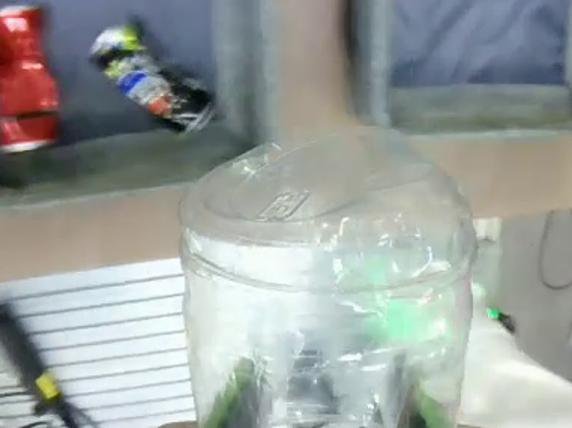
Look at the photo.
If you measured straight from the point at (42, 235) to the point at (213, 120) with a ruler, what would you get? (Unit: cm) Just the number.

20.9

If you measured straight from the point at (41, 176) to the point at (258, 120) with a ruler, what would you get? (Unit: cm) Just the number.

21.5

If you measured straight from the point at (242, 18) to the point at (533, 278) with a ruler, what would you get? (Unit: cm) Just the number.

169.4

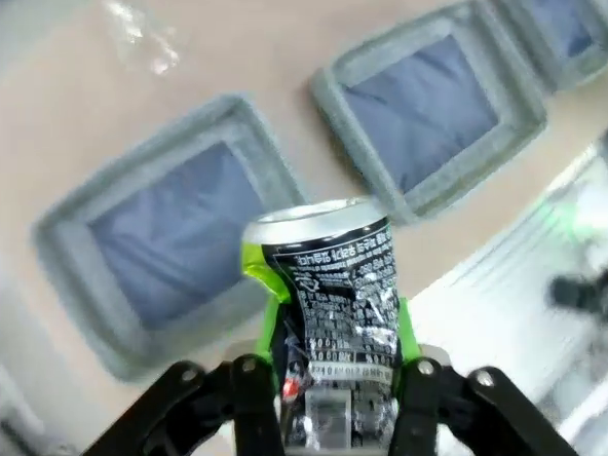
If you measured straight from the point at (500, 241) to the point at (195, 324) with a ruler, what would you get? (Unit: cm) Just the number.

57.2

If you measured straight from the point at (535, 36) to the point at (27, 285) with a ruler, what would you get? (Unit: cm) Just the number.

83.1

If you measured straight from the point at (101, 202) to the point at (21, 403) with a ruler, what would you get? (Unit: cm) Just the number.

35.4

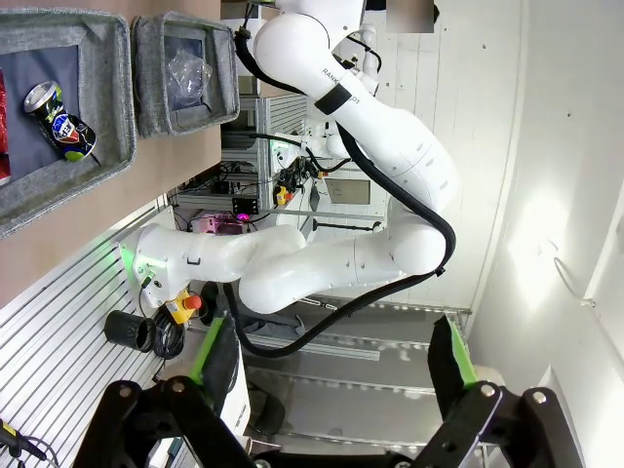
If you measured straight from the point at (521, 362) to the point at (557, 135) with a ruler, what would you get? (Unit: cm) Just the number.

172.2

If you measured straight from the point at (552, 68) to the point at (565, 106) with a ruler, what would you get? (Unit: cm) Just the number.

40.3

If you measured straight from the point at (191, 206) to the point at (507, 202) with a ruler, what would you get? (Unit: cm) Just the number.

278.0

